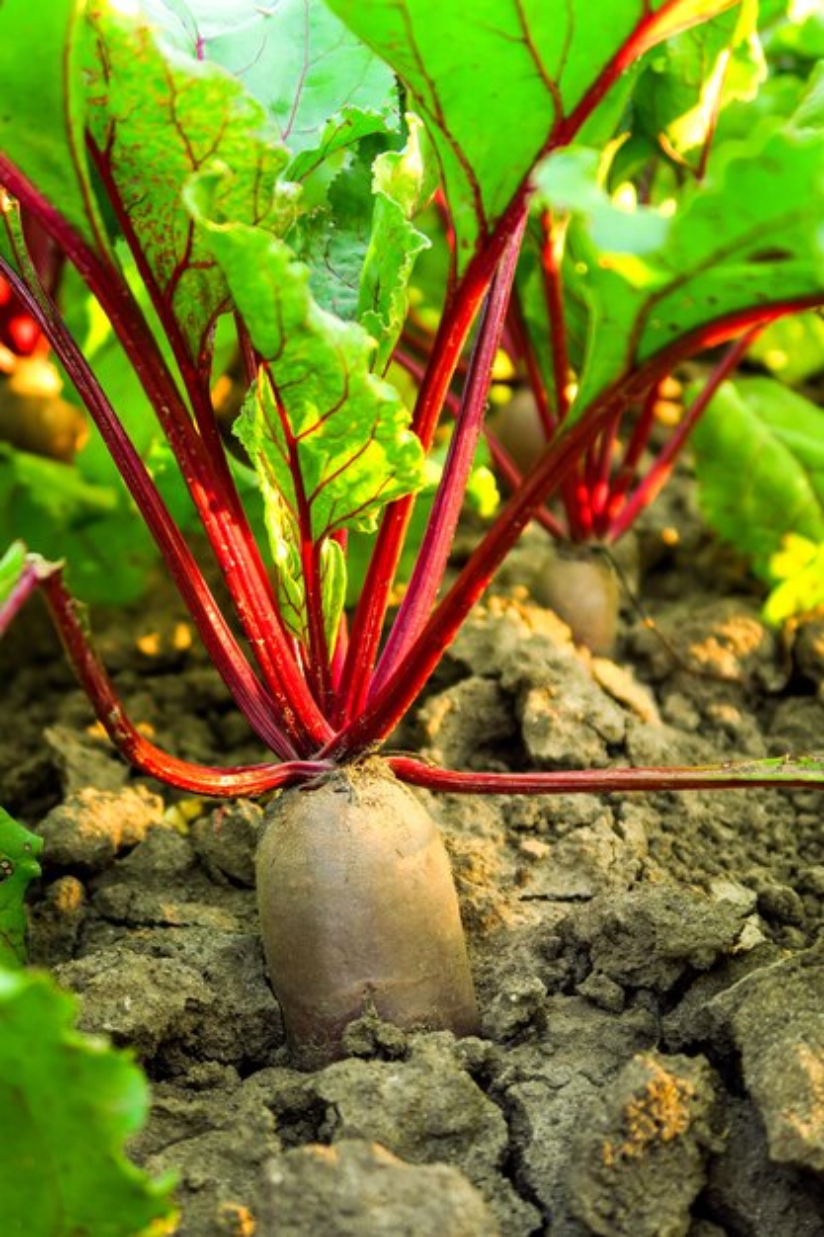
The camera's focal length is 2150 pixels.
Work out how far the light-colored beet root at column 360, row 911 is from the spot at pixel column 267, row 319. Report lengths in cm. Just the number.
18.7
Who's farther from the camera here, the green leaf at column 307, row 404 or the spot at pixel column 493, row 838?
spot at pixel column 493, row 838
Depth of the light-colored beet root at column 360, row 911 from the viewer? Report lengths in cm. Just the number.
67.1
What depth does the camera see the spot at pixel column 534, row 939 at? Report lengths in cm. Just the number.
71.8
